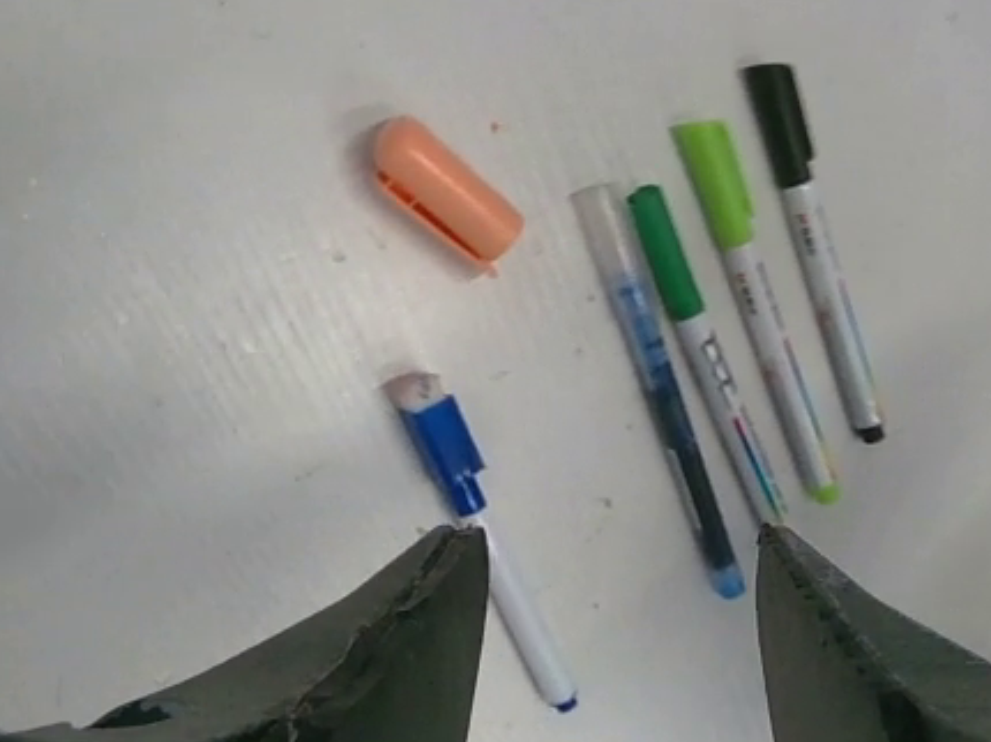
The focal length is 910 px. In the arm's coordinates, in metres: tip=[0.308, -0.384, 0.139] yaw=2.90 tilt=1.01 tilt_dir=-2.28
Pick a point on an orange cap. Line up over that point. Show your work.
Orange cap: at (425, 178)
Spot straight below the gripper: (377, 496)
Error right in the picture ≈ 0.003 m
Error up in the picture ≈ 0.080 m
Picture right, in the arm's axes = (cos(yaw), sin(yaw)) = (cos(2.90), sin(2.90)) = (-0.971, 0.239)
Picture up, in the arm's axes = (-sin(yaw), cos(yaw)) = (-0.239, -0.971)
Move = error right × picture right + error up × picture up = 0.003 × (-0.971, 0.239) + 0.080 × (-0.239, -0.971) = (-0.022, -0.077) m
Target = tip + move = (0.308, -0.384) + (-0.022, -0.077) = (0.286, -0.461) m
Length of the move = √((-0.022)² + (-0.077)²) = 0.080 m
Lined up before moving (within 0.02 m)? 0.080 ≥ 0.02, so no
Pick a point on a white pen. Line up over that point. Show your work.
White pen: at (768, 81)
Spot straight below the gripper: (377, 496)
Error right in the picture ≈ 0.124 m
Error up in the picture ≈ 0.132 m
Picture right, in the arm's axes = (cos(yaw), sin(yaw)) = (cos(2.90), sin(2.90)) = (-0.971, 0.239)
Picture up, in the arm's axes = (-sin(yaw), cos(yaw)) = (-0.239, -0.971)
Move = error right × picture right + error up × picture up = 0.124 × (-0.971, 0.239) + 0.132 × (-0.239, -0.971) = (-0.152, -0.099) m
Target = tip + move = (0.308, -0.384) + (-0.152, -0.099) = (0.156, -0.483) m
Length of the move = √((-0.152)² + (-0.099)²) = 0.181 m
Lined up before moving (within 0.02 m)? 0.181 ≥ 0.02, so no
